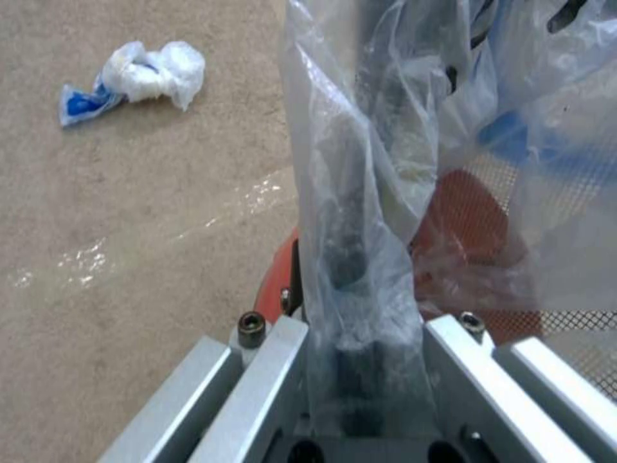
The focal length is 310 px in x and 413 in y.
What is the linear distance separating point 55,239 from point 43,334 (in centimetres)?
8.4

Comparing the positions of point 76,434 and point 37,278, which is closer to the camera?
point 76,434

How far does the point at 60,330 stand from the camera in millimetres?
347

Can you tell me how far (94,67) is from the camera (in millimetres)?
460

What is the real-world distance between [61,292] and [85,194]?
97 mm

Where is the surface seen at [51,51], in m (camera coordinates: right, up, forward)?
(-0.370, 0.192, 0.448)

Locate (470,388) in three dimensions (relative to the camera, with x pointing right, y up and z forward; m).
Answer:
(0.036, -0.027, 0.071)

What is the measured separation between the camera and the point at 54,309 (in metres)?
0.35

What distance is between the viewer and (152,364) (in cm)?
36.5

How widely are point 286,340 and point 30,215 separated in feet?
1.44

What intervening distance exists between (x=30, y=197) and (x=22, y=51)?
0.574 ft

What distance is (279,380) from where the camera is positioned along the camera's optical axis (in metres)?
0.07

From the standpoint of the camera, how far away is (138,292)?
385 millimetres

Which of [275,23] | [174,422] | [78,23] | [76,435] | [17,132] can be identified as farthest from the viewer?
[275,23]

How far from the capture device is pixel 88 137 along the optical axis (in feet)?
1.39

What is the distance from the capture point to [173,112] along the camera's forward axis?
0.48 metres

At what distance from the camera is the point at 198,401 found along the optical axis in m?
0.07

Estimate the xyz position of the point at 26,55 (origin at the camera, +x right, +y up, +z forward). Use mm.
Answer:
(-393, 181, 434)

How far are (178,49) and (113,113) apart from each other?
0.386 feet

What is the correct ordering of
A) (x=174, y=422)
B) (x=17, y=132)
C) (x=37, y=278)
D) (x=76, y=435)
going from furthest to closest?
(x=17, y=132) → (x=37, y=278) → (x=76, y=435) → (x=174, y=422)

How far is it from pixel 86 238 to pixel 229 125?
0.756 feet

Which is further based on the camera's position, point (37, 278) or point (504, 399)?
point (37, 278)

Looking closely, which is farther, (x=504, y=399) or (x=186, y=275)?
(x=186, y=275)
